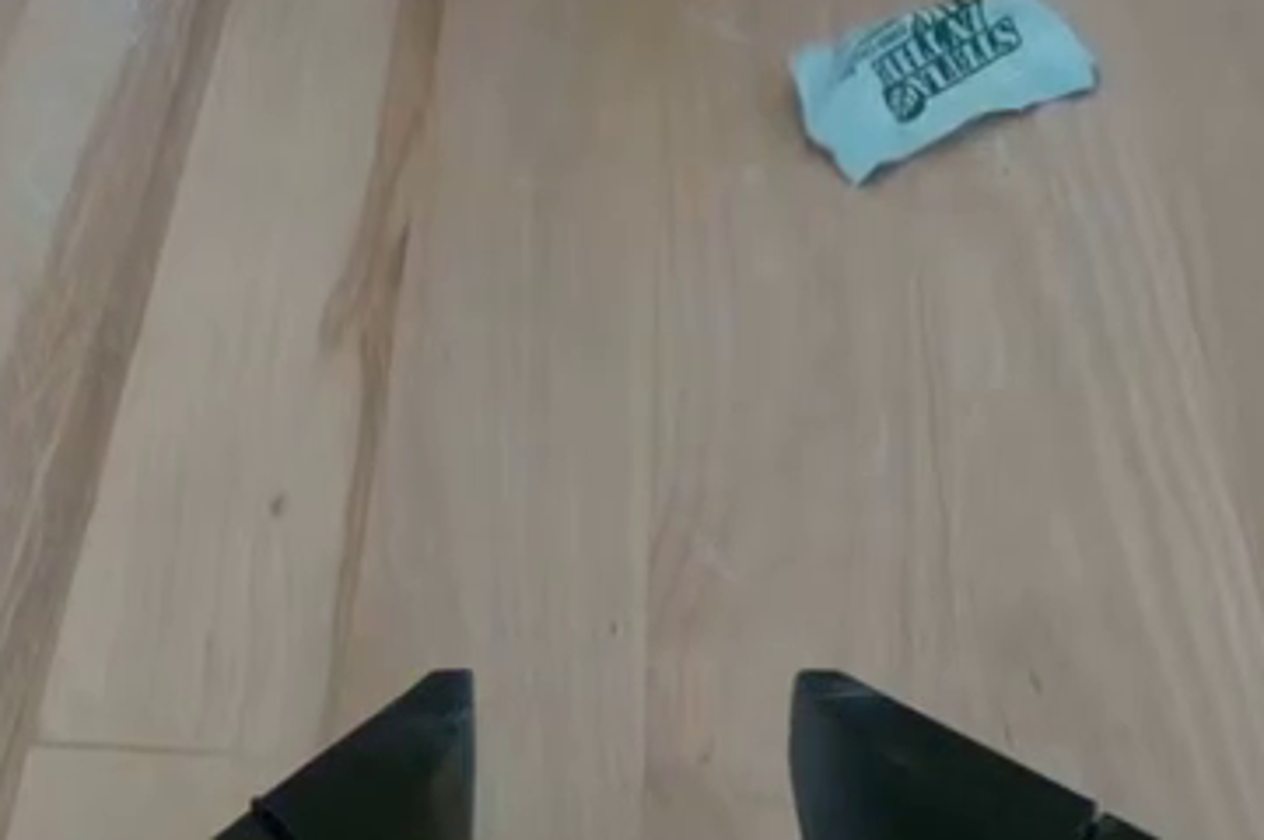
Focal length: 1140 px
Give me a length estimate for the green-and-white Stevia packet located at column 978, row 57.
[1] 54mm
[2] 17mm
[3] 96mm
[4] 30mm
[1] 54mm
